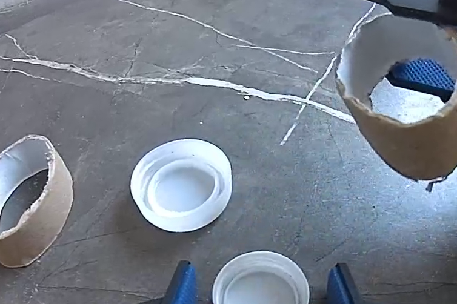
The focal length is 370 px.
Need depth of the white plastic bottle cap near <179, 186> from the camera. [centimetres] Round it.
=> About 15 cm.
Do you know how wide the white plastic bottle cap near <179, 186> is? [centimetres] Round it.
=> About 4 cm.
